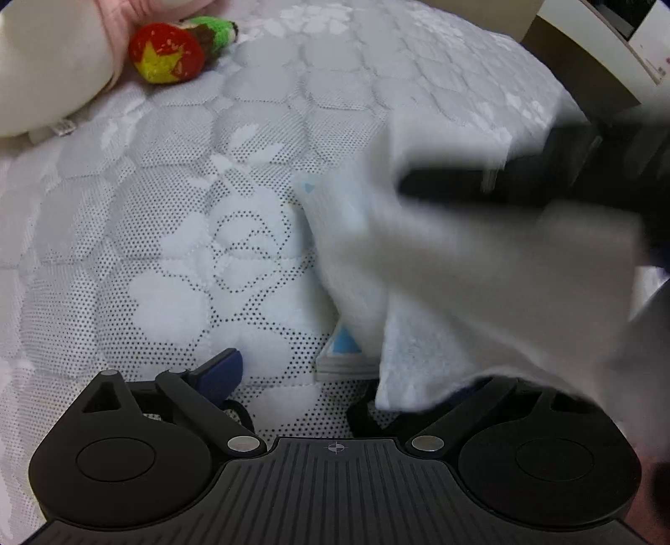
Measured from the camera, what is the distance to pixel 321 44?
0.290m

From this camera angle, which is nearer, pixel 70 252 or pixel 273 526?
pixel 273 526

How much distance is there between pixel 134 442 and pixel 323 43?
1.290ft

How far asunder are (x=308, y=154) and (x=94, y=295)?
0.570 feet

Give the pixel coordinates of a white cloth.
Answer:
(481, 285)

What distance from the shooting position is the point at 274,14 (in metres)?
0.311

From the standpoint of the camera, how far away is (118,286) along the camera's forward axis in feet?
0.490

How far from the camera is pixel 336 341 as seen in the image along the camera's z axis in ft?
0.496

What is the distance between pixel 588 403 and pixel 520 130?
365mm

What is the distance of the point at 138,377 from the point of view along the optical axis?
136 millimetres

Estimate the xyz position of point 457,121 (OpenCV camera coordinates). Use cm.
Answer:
(12.6, -16.1, 27.5)

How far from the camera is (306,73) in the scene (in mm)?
258

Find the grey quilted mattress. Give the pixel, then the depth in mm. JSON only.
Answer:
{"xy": [201, 176], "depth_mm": 190}

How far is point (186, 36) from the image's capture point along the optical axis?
0.177m

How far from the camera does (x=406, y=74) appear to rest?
0.296 m

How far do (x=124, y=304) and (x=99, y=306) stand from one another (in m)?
0.019

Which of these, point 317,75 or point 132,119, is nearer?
point 132,119

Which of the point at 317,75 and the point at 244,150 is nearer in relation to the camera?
the point at 244,150

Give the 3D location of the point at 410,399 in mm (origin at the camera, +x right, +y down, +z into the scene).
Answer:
(29, 47, 113)
